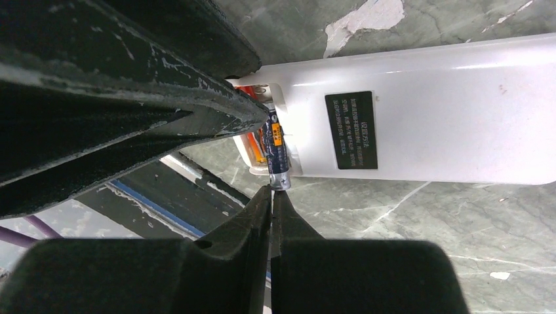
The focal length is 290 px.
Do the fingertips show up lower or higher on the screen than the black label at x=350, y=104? lower
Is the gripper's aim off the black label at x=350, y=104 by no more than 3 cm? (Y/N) N
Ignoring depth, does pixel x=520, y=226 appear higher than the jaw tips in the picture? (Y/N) N
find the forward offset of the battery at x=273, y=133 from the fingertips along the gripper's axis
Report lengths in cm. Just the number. 0.6
